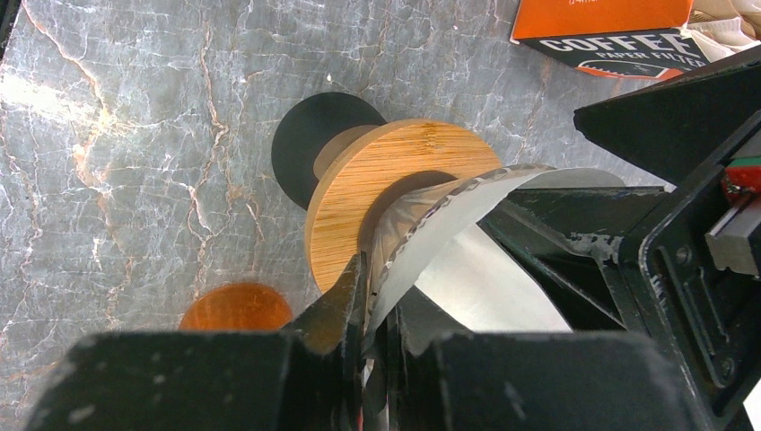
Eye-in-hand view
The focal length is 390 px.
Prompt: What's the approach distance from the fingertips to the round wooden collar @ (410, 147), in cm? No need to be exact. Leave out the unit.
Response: 4

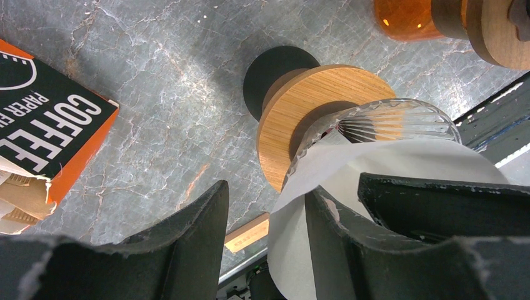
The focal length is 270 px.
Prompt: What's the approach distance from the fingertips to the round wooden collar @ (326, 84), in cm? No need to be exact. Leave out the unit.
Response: 5

